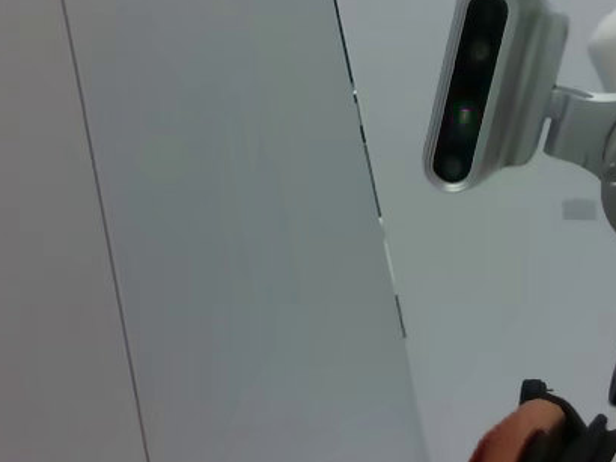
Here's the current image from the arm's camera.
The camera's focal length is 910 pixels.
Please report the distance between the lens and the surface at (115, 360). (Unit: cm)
Approx. 60.0 centimeters.
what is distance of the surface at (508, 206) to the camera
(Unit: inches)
Approx. 35.6 inches.
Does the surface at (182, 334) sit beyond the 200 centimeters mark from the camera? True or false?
False.
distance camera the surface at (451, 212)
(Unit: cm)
Approx. 93.1 centimeters.
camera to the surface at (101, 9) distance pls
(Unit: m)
Approx. 0.647 meters.
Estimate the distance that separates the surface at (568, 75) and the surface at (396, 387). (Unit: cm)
Approx. 34.7 centimeters.
